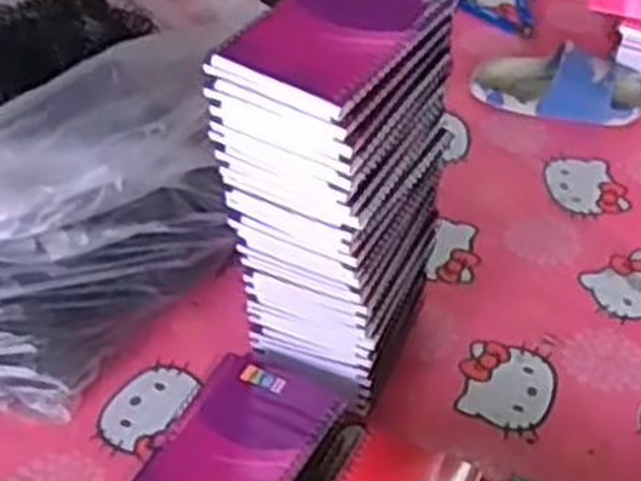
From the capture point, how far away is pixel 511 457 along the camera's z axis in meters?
0.69

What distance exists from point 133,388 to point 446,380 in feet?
0.77

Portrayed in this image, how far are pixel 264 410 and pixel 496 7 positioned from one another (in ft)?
2.03

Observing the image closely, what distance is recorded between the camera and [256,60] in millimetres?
541

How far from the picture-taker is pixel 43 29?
78.0 cm

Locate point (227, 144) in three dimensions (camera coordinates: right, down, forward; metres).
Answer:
(-0.052, -0.055, 0.584)

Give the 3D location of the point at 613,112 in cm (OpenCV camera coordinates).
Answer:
(29.7, -13.0, 97.7)

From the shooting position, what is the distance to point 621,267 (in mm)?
841

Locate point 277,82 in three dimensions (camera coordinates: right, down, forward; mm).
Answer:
(-21, -84, 535)

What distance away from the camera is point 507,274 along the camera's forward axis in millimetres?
837

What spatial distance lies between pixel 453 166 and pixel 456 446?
330 mm

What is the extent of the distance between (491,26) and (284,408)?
58.2 cm

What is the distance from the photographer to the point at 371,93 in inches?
21.40

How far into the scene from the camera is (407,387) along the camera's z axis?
0.74 m

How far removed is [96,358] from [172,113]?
19.0 cm

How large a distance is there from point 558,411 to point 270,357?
0.722ft

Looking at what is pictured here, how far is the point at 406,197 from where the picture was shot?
64.9 centimetres

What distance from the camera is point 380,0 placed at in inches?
23.50
